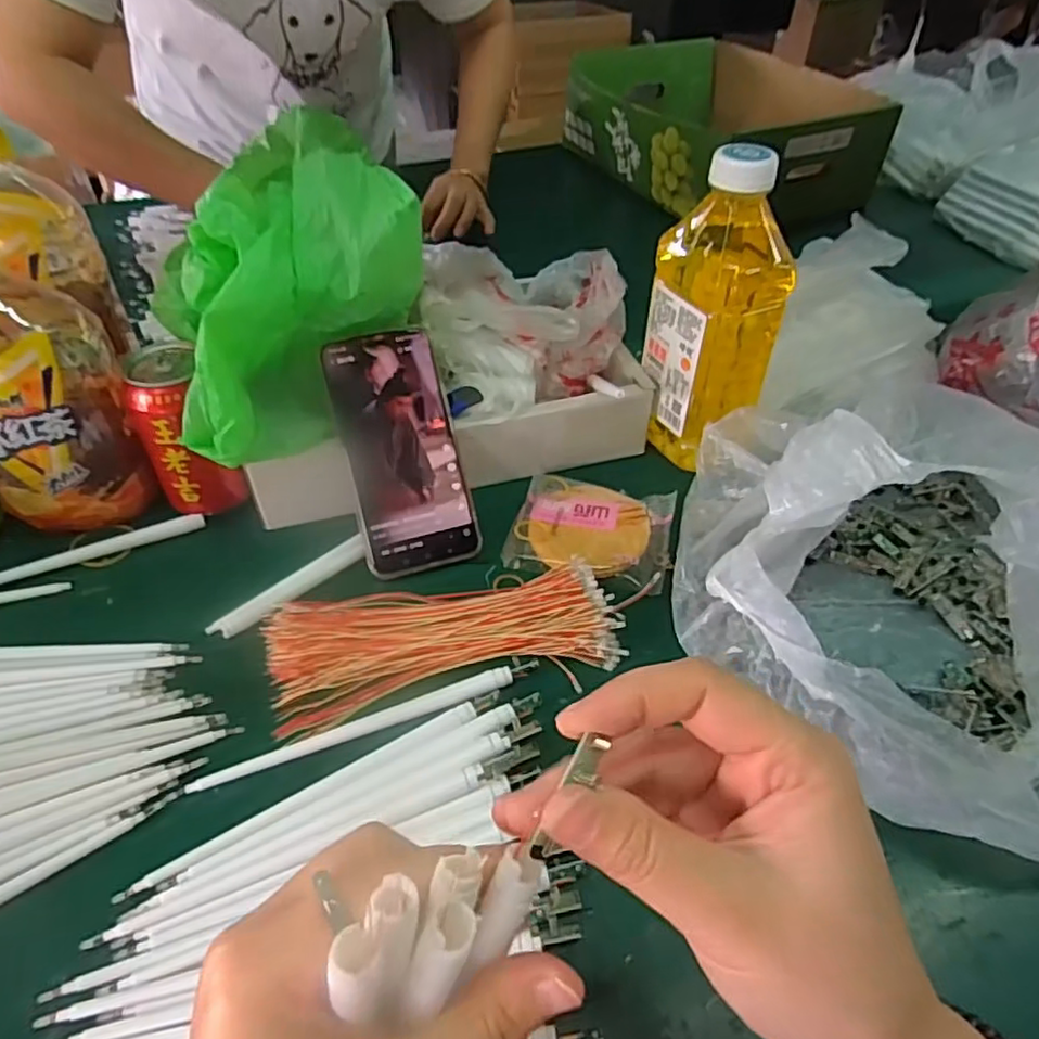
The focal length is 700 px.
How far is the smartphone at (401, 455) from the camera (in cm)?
47.2
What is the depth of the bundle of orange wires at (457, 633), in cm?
42.3
